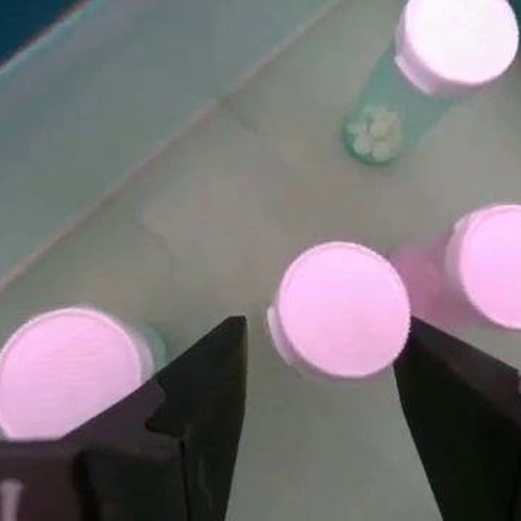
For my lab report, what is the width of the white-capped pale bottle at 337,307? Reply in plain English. From the image, the width of the white-capped pale bottle at 337,307 is estimated at 1.0 in.
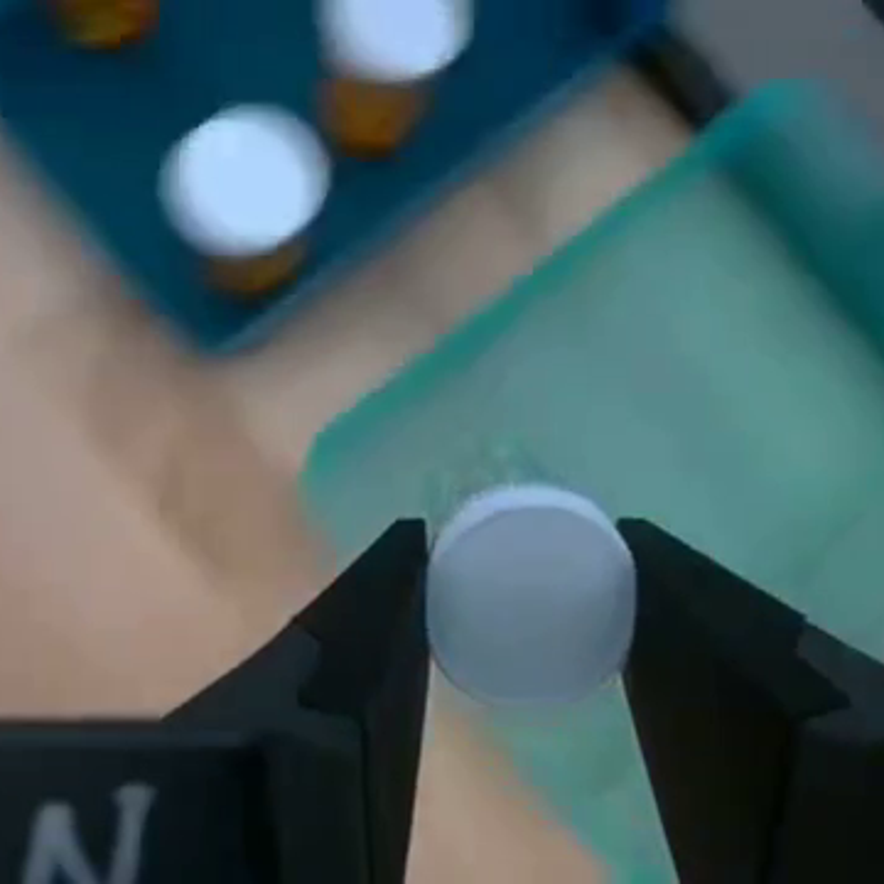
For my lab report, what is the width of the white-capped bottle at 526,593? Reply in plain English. From the image, the width of the white-capped bottle at 526,593 is estimated at 0.9 in.
